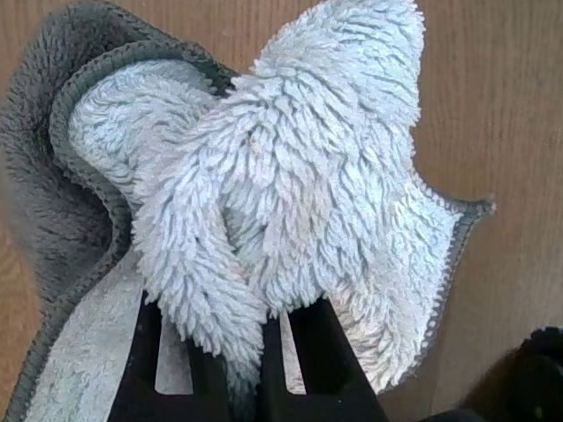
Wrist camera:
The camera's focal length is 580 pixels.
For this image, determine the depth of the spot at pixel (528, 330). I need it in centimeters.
The spot at pixel (528, 330) sits about 58.0 centimeters away.
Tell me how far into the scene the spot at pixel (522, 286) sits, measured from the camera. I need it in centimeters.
56.0 centimeters, roughly.
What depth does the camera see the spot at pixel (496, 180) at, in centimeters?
I'd estimate 51.6 centimeters.
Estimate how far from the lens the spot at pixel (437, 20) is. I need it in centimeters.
45.9 centimeters or so.
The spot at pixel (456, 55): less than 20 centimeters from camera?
No.
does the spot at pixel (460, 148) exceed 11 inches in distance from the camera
Yes.
